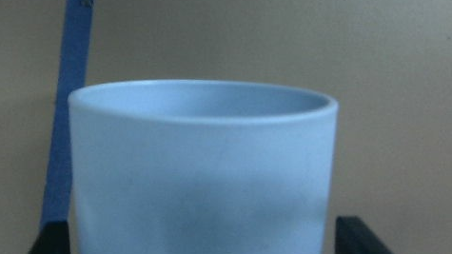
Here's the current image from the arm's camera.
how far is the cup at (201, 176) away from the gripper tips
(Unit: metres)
0.041 metres, roughly.
